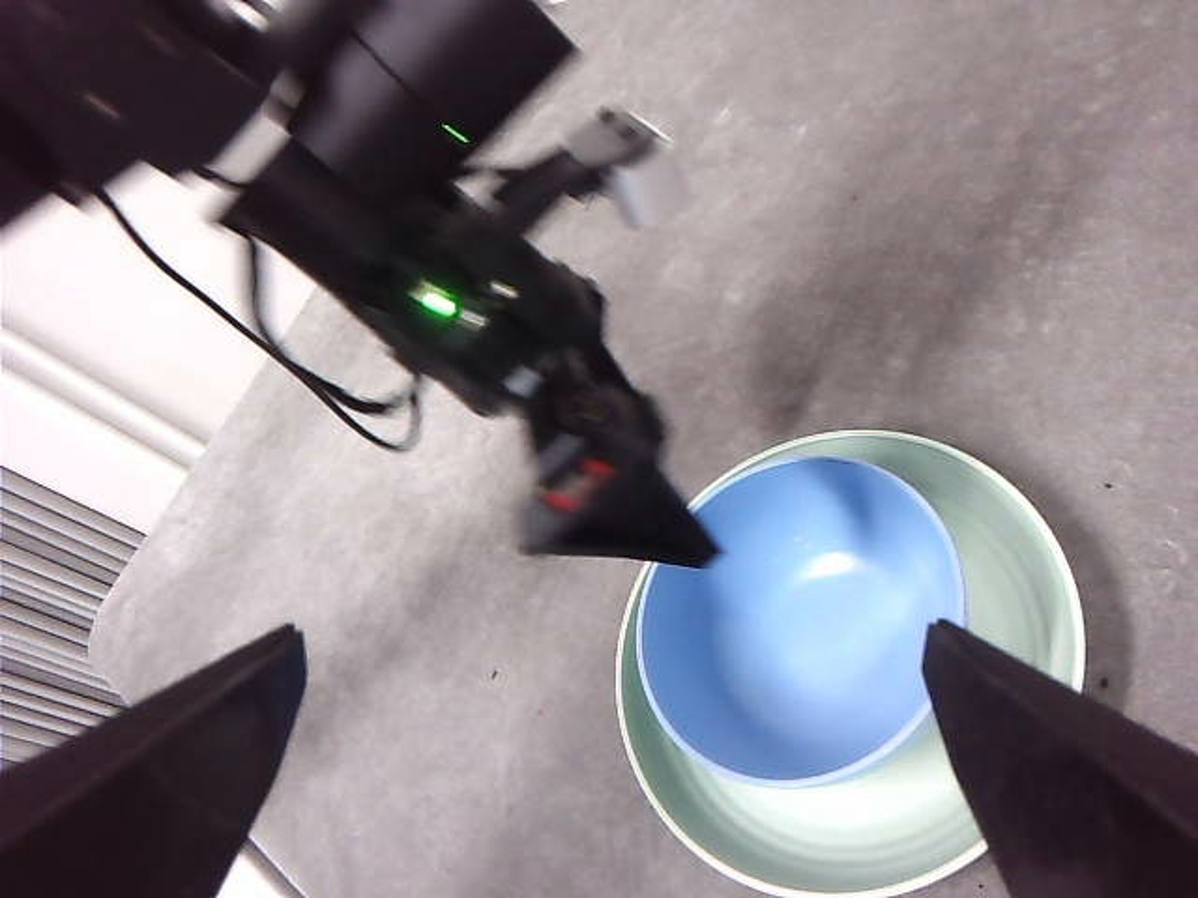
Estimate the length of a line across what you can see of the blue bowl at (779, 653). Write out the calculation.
Physical size ≈ 13.4 cm
Edges: (738, 778), (858, 463)
Apparent size = √((858 - 738)² + (778 - 463)²) = 337 px
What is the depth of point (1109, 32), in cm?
46.5
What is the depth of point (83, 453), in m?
1.215
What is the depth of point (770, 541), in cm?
39.3
